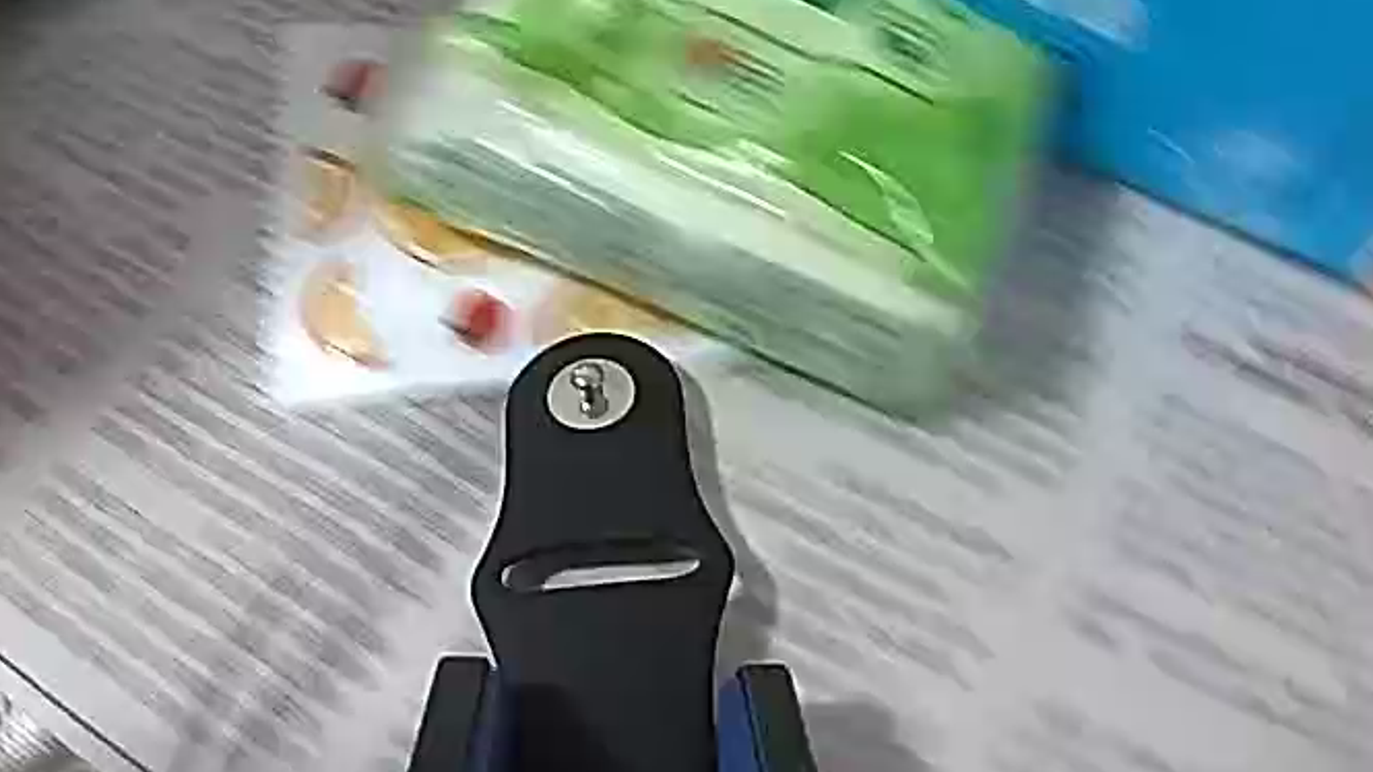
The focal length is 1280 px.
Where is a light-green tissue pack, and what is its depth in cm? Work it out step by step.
Location: (748, 110)
Opposite edges: (446, 8), (1010, 239)
Size in pixels = sqrt((1010 - 446)^2 + (239 - 8)^2) = 609 px
Real size: about 7.3 cm
Depth = focal length * real size / size in pixels = 1280 * 7.3 / 609 = 15.3 cm
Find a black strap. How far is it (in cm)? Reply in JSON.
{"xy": [608, 502], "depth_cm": 13.9}
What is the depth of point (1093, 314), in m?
0.162
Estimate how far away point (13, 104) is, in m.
0.188
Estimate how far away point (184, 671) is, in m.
0.137
